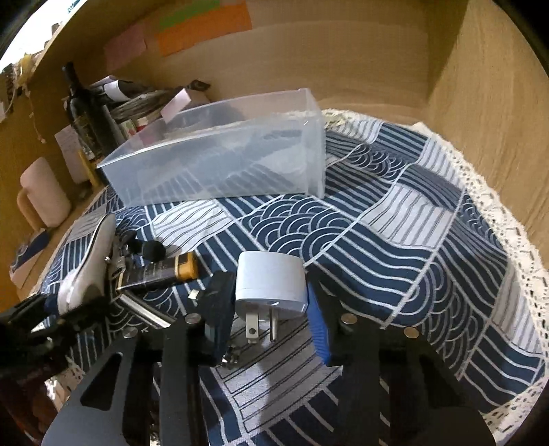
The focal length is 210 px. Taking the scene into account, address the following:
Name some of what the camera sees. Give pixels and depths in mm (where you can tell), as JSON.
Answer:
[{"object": "clear bin", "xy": [219, 151]}, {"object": "black-and-gold tube", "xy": [161, 272], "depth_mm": 144}, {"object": "white plug adapter", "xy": [271, 279], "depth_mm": 98}, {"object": "patterned cloth", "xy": [395, 219], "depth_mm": 157}]

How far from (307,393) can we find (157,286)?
0.128 m

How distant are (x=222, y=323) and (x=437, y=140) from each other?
0.349m

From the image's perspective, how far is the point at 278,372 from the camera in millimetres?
95

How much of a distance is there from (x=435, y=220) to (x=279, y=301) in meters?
0.145

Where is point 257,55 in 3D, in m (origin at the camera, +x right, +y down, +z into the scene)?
(-0.023, -0.310, 0.288)

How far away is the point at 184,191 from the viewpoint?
0.210 m

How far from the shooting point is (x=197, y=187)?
20.5 cm

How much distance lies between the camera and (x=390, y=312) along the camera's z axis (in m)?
0.092

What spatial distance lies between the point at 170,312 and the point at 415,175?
265 millimetres

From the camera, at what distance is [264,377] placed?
9.4 centimetres

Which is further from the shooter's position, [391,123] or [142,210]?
[391,123]

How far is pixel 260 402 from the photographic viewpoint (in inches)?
3.23

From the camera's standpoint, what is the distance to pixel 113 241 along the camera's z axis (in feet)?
0.611

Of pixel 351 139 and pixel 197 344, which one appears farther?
pixel 351 139

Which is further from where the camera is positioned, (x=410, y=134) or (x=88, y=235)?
(x=410, y=134)

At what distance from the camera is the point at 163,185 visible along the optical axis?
20.6 cm

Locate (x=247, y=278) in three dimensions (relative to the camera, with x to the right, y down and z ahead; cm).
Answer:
(-1.1, 2.4, 9.9)
